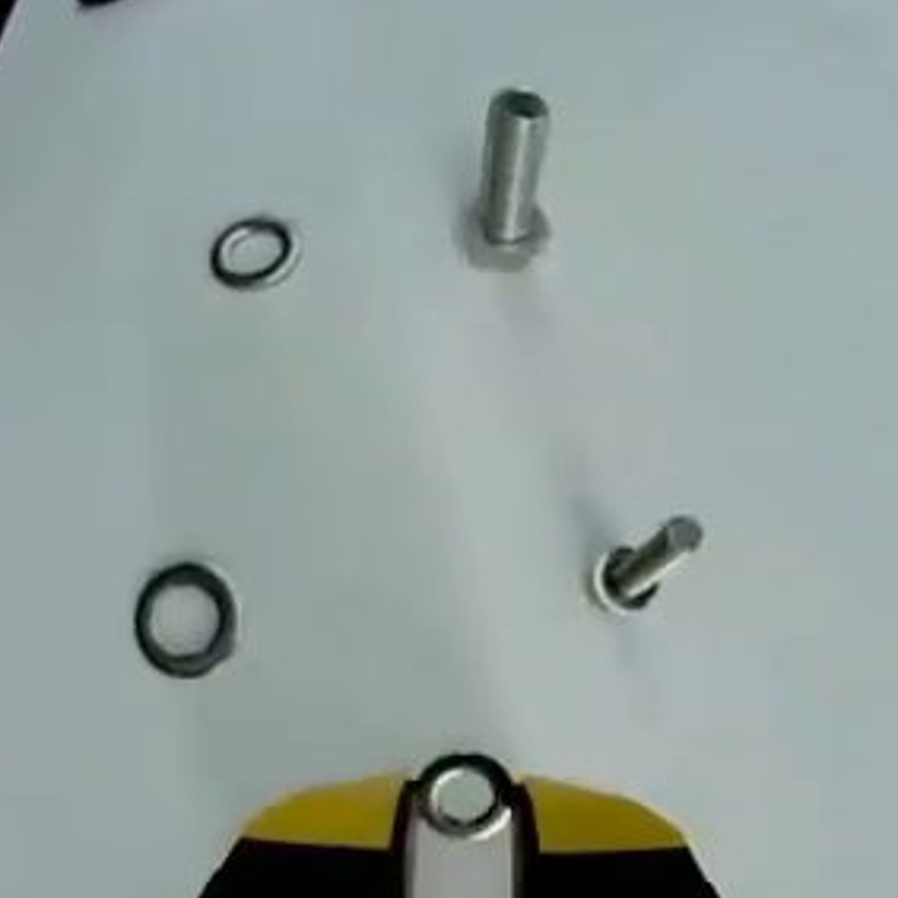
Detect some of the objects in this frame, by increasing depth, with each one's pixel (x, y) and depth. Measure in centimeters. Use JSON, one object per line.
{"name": "silver metal bolt", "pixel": [626, 579], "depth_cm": 18.0}
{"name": "silver metal bolt", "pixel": [509, 220], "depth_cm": 21.7}

